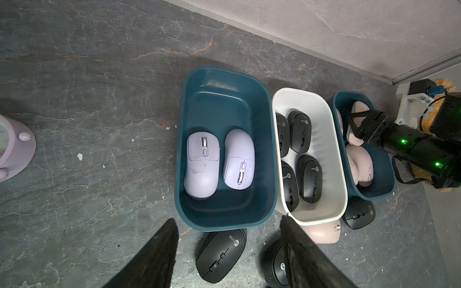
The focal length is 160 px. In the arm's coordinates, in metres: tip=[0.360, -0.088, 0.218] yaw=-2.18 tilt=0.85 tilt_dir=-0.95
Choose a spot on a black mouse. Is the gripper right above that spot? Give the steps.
Black mouse: pixel (223, 248)
Going straight down, the gripper lands at: (189, 206)
Error right in the image ~ 0.056 m
Error up in the image ~ -0.059 m
Image right, in the arm's axes = (cos(yaw), sin(yaw)) = (cos(-2.18), sin(-2.18)) = (-0.572, -0.820)
Image up, in the arm's axes = (-sin(yaw), cos(yaw)) = (0.820, -0.572)
Move = error right * image right + error up * image up = 0.056 * (-0.572, -0.820) + (-0.059) * (0.820, -0.572) = (-0.080, -0.012) m
New position = tip + move = (0.360, -0.088) + (-0.080, -0.012) = (0.280, -0.100) m
Length of the move = sqrt((-0.080)**2 + (-0.012)**2) = 0.081 m
Lined up (within 0.02 m)? 0.081 >= 0.02, so no
